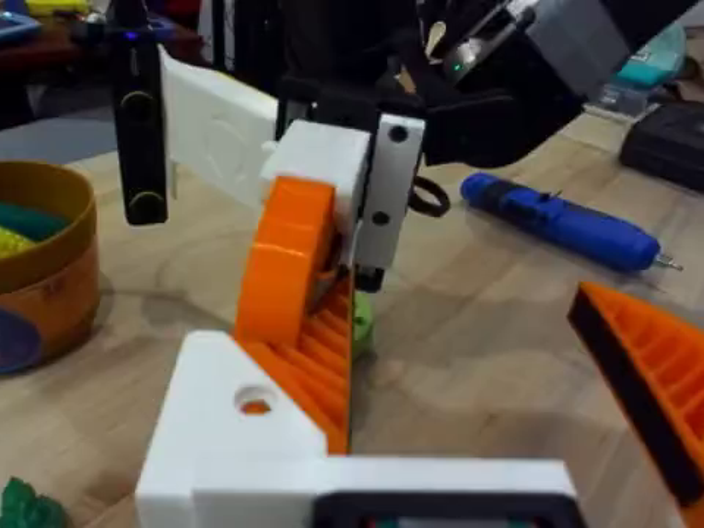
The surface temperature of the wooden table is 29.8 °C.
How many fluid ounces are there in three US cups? There are 24 US fluid ounces in three US cups.
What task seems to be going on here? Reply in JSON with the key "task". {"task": "handling an orange and white object with robot grippers above a table"}
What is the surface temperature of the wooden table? The surface temperature of the wooden table is 29.8 °C.
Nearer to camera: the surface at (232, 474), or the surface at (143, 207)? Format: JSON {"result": "surface at (232, 474)"}
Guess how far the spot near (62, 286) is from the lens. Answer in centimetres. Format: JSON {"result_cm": 32.2}
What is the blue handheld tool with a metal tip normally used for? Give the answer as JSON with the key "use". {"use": "driving screws"}
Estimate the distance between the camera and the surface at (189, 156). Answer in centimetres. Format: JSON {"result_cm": 28.5}
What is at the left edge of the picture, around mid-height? It is a round, orange-brown container with green and yellow things inside.
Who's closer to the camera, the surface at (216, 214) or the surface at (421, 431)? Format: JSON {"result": "surface at (421, 431)"}
